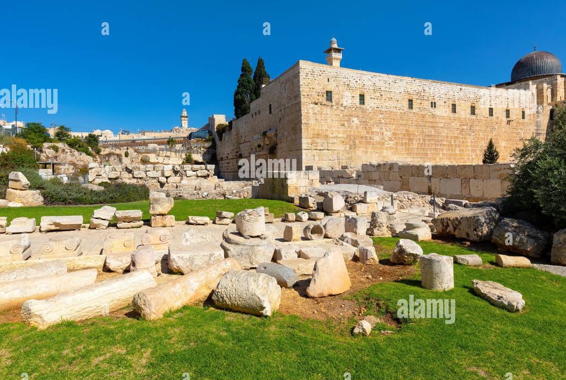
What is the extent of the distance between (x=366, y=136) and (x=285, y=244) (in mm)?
17732

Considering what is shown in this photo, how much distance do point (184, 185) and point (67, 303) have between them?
1539cm

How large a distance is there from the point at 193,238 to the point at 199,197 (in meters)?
11.6

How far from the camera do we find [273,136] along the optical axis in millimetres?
23659

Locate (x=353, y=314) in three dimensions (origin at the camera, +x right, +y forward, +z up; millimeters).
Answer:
(895, 4138, -1585)

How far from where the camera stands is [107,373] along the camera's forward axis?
2703mm

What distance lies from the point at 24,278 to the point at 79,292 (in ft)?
3.72

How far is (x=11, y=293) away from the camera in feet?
12.7

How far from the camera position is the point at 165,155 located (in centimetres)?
2988

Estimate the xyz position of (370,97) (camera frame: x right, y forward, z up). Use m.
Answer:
(5.93, 22.44, 6.31)

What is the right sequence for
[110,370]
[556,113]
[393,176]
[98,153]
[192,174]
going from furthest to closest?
[98,153] → [192,174] → [393,176] → [556,113] → [110,370]

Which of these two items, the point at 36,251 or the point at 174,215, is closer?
the point at 36,251

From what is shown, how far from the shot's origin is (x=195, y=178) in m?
19.6

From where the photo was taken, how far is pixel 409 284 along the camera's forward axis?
16.4 feet

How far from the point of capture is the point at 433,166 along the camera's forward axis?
1472cm

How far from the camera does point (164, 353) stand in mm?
3037

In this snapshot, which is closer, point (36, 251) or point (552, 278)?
point (552, 278)

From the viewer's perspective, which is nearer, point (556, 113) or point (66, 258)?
point (66, 258)

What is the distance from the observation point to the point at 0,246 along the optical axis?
571 cm

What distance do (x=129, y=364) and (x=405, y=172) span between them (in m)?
15.2

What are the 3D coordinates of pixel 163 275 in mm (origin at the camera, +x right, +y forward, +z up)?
(-2033, 5347, -1441)

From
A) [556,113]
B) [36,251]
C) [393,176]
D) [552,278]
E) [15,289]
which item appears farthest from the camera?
[393,176]

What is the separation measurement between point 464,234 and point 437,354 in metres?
5.47
